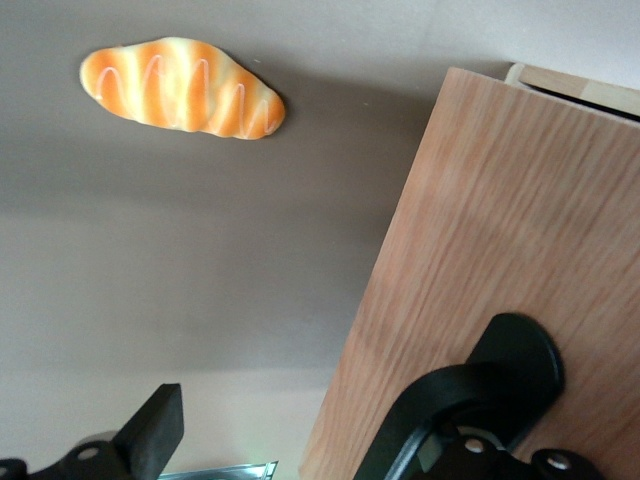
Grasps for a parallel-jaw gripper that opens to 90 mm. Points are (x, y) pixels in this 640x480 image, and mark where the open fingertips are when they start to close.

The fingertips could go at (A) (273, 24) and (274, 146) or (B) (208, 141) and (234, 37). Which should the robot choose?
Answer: B

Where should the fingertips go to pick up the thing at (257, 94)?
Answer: [[188, 138], [198, 21]]

